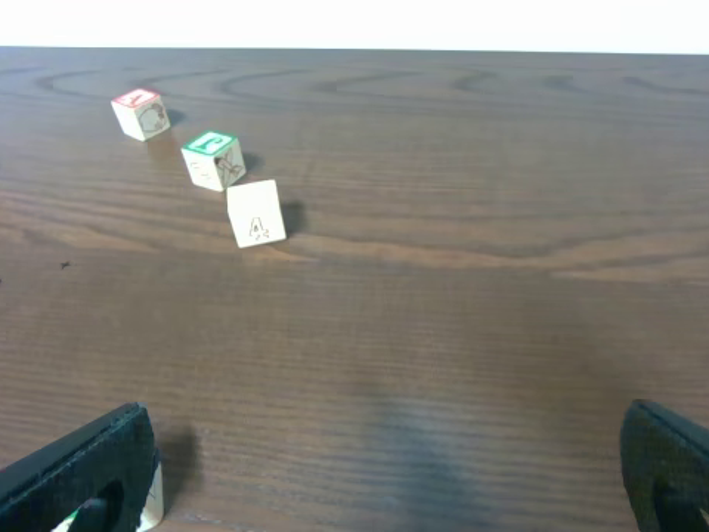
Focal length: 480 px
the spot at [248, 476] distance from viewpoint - 206 mm.
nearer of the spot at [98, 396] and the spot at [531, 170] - The spot at [98, 396].
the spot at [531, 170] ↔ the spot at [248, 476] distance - 281 mm.
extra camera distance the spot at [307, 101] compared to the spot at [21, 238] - 122 mm.
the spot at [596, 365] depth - 231 mm.
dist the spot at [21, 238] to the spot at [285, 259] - 185 mm.
